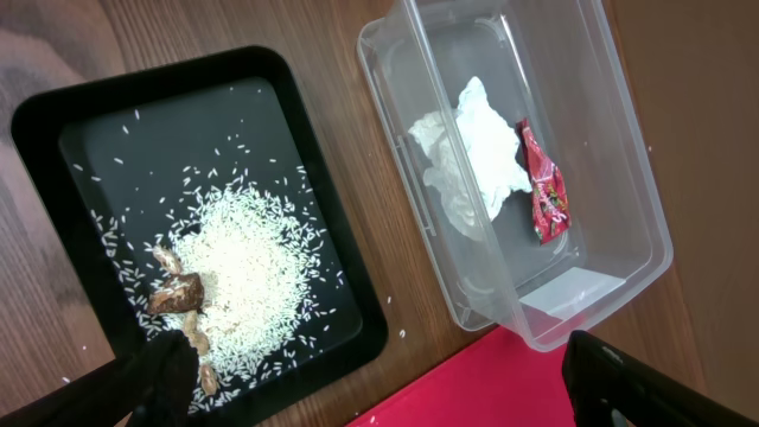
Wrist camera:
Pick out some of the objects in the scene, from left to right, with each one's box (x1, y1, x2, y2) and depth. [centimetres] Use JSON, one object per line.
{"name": "black tray", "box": [12, 47, 387, 426], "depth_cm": 29.9}
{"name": "white rice pile", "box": [170, 187, 319, 378], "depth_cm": 32.6}
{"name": "red mat", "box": [349, 329, 574, 427], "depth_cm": 41.1}
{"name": "clear plastic container", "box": [358, 0, 672, 351], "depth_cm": 39.5}
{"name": "crumpled white tissue", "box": [409, 77, 531, 240], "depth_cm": 37.5}
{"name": "red candy wrapper", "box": [517, 119, 570, 244], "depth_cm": 42.0}

